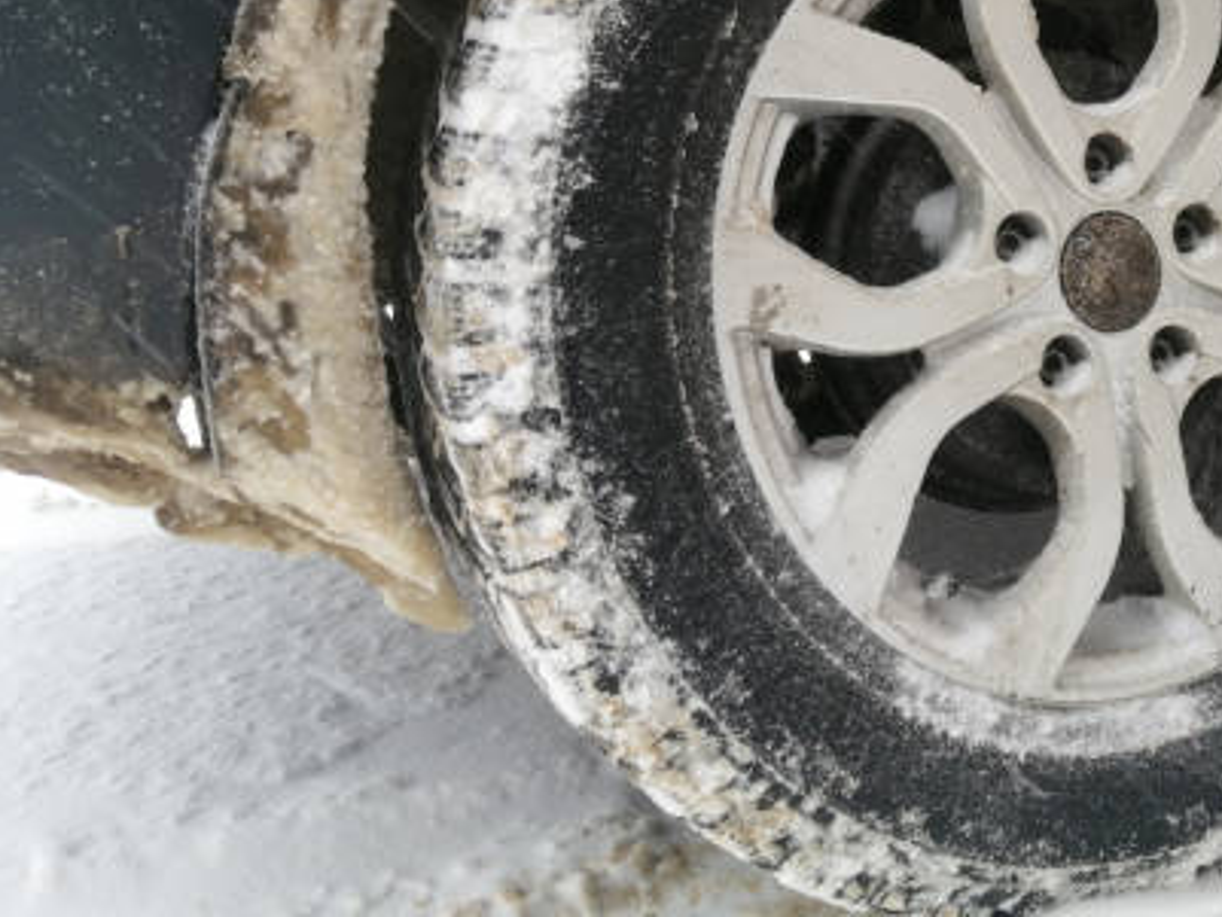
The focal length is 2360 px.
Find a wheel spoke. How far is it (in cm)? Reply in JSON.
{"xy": [1177, 10], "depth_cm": 122.6}
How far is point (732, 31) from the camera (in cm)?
109.6
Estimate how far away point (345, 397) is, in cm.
109.4
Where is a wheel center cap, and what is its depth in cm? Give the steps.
Position in the image: (1110, 272)
Opposite edges: (1104, 214), (1116, 330)
Span in the image = √((1116 − 1104)² + (330 − 214)²) = 117 px
Actual span ≈ 5.9 cm
Distance from the camera = focal length × actual span ÷ span in the image = 2360 × 5.9 ÷ 117 = 119.0 cm
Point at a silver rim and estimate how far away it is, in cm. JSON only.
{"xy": [1074, 278], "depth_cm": 118.9}
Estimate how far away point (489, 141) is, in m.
1.052
